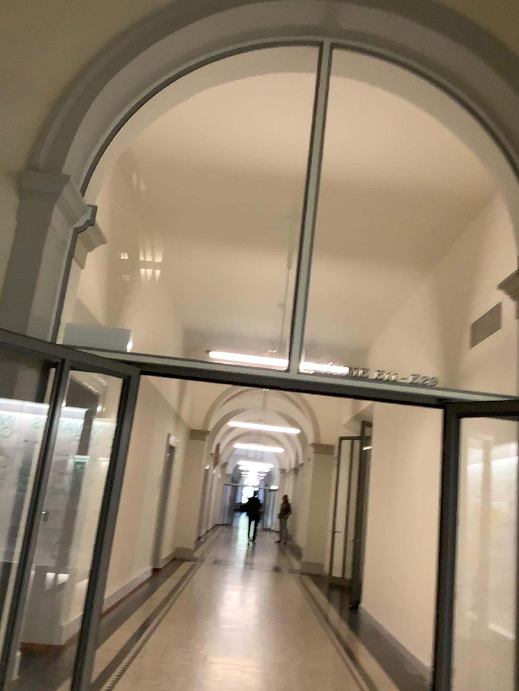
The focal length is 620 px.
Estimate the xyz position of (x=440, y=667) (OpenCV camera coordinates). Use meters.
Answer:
(0.85, 1.51, 2.87)

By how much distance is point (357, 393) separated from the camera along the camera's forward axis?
330cm

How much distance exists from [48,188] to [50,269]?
1.35ft

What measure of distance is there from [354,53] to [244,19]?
2.41 ft

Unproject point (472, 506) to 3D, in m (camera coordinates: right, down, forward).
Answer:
(1.53, 1.16, 4.43)

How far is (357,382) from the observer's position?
10.8 feet

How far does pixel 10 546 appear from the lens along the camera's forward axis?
302cm

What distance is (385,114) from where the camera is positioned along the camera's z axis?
4.69 meters

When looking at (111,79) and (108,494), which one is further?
(111,79)

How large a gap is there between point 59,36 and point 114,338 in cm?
170

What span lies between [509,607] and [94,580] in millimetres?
2499

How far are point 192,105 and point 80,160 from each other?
3.84 ft

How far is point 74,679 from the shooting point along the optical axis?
9.20 feet

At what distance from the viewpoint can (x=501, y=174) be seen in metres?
3.76

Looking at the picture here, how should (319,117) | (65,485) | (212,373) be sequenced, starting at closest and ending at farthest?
(65,485) → (212,373) → (319,117)

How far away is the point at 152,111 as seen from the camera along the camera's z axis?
3.82 meters

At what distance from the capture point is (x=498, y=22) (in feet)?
11.5

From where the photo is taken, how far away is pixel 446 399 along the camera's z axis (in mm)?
3176

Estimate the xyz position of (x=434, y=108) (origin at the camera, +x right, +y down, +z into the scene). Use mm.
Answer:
(1108, -1499, 3906)

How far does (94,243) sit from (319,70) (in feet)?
5.58

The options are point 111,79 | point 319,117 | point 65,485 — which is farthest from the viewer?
point 319,117

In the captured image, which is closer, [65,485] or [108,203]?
[65,485]
